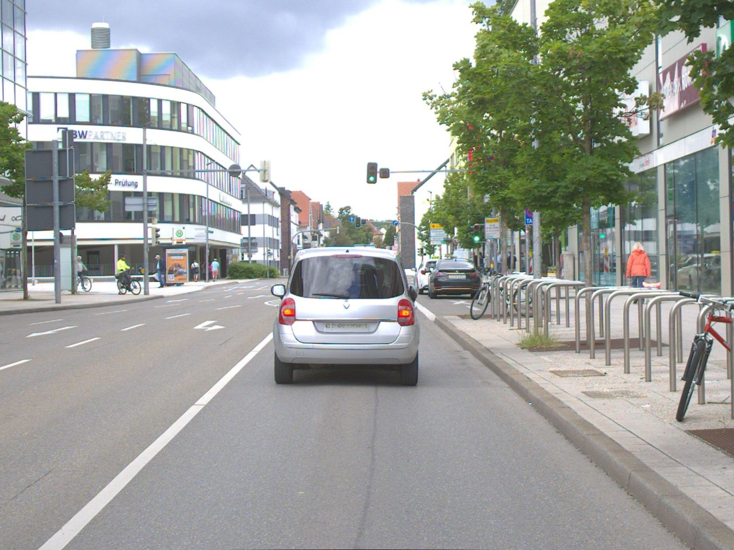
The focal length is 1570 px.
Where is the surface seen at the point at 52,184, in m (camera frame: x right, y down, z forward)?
(-10.96, -3.12, 54.68)

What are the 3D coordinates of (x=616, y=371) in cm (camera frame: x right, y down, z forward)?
(297, 114, 1873)

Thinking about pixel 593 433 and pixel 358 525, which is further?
pixel 593 433

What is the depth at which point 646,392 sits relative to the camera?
52.2 feet

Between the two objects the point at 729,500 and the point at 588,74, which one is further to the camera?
the point at 588,74

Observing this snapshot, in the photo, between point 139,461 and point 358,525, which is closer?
point 358,525

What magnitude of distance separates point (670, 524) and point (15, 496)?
4.13 metres

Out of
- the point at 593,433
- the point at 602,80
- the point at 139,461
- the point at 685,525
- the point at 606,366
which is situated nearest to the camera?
the point at 685,525

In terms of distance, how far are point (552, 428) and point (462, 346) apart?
40.8 ft

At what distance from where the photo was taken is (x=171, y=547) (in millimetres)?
8363

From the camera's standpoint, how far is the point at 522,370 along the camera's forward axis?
63.2ft

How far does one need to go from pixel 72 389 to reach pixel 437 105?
17.6 metres

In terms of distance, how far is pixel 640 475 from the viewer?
10274 millimetres

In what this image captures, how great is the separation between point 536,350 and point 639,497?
41.3 ft

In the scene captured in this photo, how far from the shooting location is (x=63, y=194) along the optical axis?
54.7m

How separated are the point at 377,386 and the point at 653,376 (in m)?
3.15

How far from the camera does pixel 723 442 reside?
1183 centimetres

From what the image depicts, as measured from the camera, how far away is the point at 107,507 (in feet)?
30.9

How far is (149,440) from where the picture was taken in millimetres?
12821

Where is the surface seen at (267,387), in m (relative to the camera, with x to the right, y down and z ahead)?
(-1.13, 1.28, 17.92)

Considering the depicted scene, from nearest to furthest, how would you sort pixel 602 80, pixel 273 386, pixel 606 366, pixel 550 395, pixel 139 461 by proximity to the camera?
pixel 139 461 → pixel 550 395 → pixel 273 386 → pixel 606 366 → pixel 602 80

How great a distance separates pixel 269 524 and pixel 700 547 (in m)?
2.46

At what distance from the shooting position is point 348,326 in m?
17.0
